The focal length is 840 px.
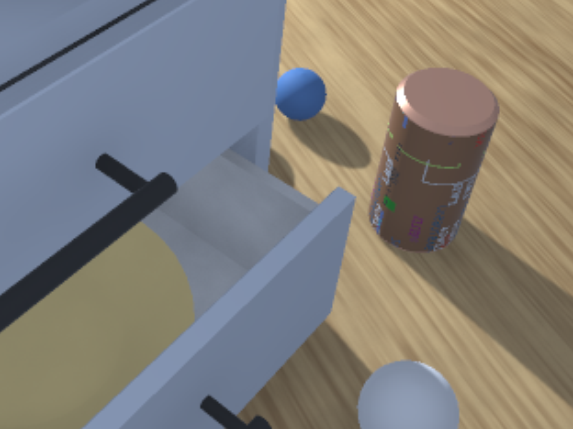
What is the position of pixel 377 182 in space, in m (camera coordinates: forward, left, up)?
(0.596, -0.063, 0.023)

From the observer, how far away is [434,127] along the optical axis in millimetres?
522

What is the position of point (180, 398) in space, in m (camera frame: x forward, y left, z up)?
(0.406, 0.050, -0.087)

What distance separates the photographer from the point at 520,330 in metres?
0.57

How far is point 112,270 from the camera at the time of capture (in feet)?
1.78

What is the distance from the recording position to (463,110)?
1.743 ft

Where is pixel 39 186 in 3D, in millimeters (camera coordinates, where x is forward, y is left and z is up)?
(336, 99, 11)

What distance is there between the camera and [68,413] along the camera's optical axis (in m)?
0.48

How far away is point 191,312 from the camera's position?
20.02 inches

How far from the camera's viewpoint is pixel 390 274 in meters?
0.60

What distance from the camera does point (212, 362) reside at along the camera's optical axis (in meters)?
0.42

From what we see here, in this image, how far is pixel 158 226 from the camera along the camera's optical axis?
1.907 feet
